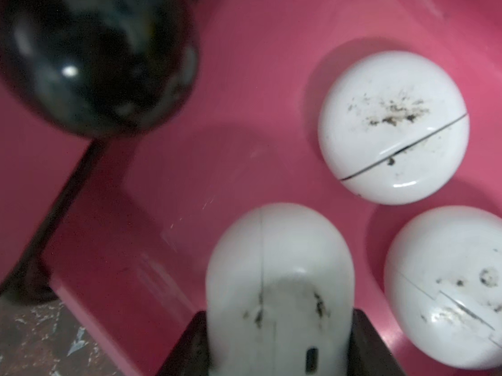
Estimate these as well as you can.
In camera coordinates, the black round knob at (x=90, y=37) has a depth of 0.040 m.
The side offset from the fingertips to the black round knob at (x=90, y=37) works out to 0.025 m to the left.
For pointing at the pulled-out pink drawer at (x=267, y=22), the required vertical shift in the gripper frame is up.
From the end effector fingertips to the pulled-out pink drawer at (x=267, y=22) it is 0.106 m.
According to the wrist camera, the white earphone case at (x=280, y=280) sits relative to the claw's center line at 0.031 m up.
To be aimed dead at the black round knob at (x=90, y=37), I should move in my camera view up.
